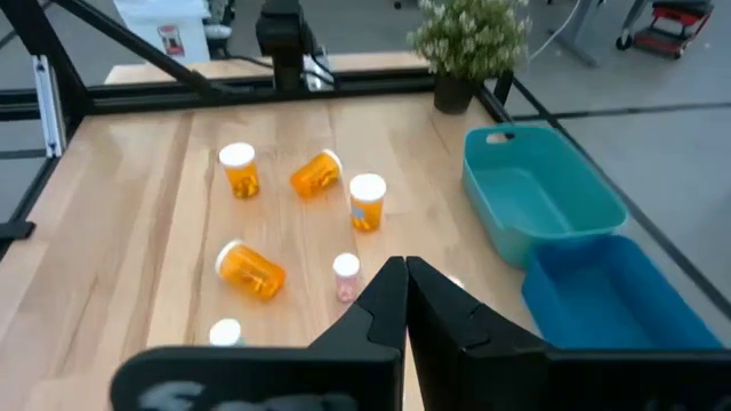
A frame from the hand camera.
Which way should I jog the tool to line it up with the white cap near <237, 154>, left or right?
Left.

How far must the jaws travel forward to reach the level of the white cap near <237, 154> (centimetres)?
~38.0 centimeters.

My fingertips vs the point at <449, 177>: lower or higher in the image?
Lower.

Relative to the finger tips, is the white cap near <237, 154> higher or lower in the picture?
Higher.

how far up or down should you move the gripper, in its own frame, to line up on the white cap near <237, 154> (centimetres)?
Down: 4.9 centimeters.

